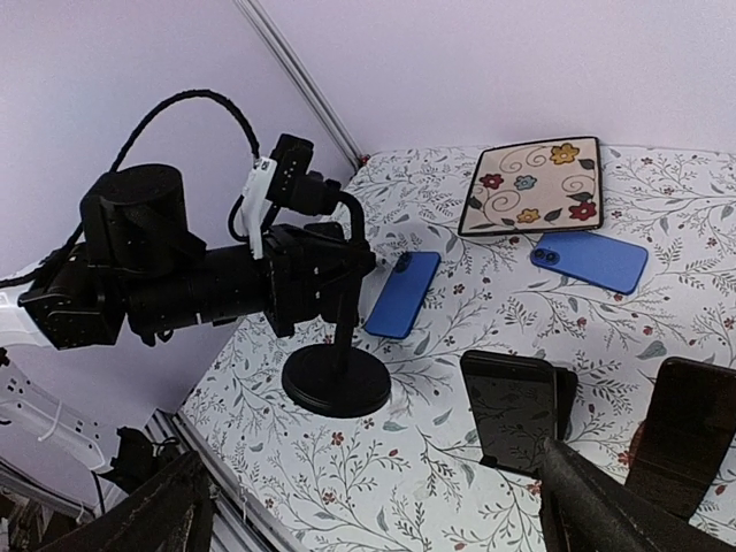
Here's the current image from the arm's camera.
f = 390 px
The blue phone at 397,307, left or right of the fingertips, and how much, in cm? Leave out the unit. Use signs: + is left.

-3.9

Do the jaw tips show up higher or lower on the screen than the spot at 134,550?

higher

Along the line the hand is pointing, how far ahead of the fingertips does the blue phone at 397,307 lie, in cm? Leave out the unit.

40.8

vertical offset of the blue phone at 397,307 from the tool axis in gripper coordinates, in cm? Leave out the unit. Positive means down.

18.5

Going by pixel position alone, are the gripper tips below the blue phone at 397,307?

yes

